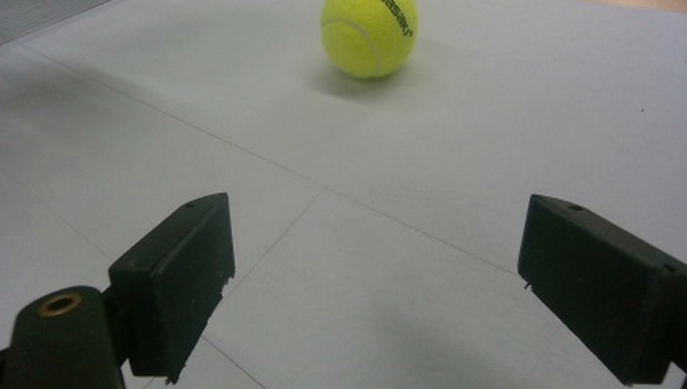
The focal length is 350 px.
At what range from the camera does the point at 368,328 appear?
5.62 inches

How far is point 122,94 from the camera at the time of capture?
273 mm

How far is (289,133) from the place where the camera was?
0.743 ft

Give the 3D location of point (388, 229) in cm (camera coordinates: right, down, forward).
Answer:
(2.2, 1.7, 17.3)

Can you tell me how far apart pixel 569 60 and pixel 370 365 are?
10.24 inches

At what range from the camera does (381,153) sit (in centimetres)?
20.9

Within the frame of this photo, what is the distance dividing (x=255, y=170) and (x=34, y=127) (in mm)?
180

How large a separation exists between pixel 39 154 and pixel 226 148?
0.128 metres

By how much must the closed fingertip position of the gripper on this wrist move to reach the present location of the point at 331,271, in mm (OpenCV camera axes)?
(-14, 29, 48)

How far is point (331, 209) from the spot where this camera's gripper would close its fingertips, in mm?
73

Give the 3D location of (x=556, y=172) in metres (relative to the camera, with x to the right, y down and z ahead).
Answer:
(0.116, -0.012, 0.189)

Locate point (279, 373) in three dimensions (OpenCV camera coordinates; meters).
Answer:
(-0.024, 0.068, 0.133)

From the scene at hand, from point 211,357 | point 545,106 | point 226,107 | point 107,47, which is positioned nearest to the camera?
point 211,357

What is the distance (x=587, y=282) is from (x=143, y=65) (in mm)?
342

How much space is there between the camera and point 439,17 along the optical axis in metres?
0.321

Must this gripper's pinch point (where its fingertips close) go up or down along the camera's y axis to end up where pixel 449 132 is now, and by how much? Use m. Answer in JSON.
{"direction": "up", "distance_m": 0.045}

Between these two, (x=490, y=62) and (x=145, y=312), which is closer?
(x=145, y=312)

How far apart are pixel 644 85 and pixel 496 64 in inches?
3.71

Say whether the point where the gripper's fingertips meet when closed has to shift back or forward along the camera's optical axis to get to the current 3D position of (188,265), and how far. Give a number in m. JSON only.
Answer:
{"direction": "back", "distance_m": 0.039}

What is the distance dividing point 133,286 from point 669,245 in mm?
206

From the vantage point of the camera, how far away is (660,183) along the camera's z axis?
0.180 metres

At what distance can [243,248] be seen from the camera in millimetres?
172

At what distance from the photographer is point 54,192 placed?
0.208 m

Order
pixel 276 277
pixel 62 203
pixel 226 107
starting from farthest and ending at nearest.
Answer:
pixel 226 107, pixel 62 203, pixel 276 277

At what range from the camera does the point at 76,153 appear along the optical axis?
23.0 cm

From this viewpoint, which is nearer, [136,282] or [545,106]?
[136,282]

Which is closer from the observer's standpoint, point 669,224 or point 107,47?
point 669,224
